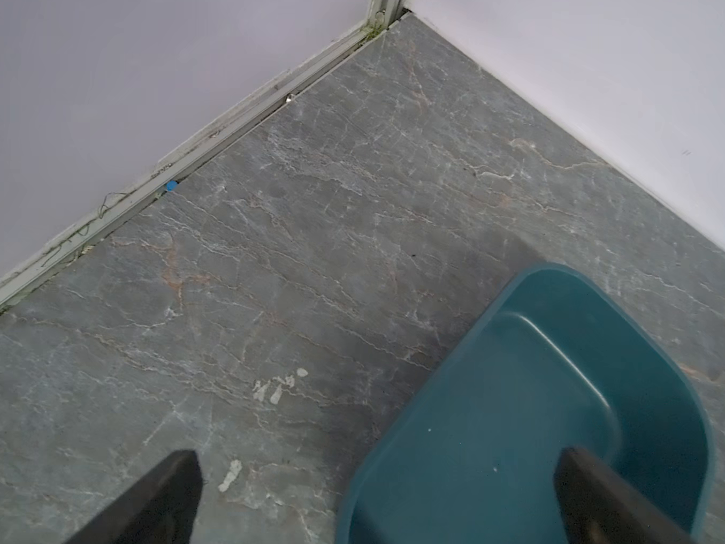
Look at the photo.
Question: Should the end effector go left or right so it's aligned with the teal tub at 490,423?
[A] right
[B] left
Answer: A

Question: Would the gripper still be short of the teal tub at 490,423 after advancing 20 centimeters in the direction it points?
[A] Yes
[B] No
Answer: B

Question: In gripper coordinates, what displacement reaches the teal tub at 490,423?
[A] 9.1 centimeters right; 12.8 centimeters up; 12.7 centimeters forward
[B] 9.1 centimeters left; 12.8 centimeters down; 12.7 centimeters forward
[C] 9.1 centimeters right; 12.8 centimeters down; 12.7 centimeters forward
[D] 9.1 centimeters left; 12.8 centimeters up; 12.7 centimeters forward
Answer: C

